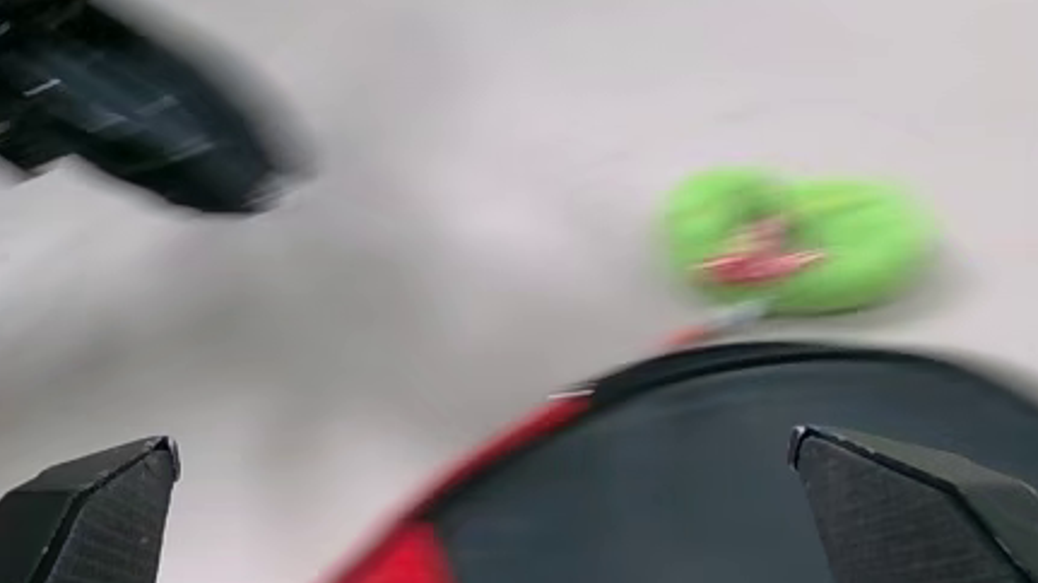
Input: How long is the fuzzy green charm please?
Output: 7.2 centimeters
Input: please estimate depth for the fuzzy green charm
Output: 28.2 centimeters
